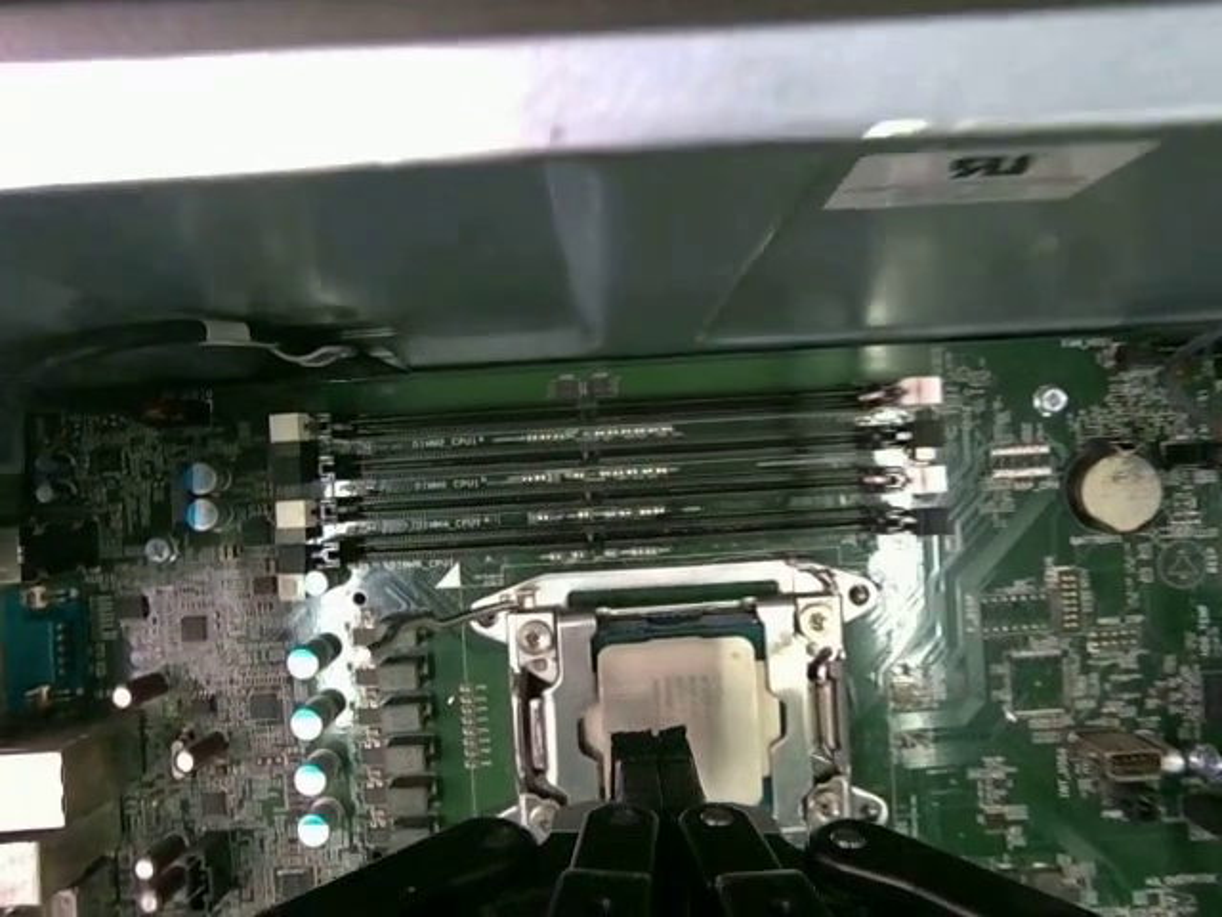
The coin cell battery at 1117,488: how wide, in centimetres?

2.4 centimetres.

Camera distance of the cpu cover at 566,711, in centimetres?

18.2 centimetres.

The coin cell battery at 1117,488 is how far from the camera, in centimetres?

18.6 centimetres.

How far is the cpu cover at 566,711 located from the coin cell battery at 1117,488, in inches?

5.8 inches.

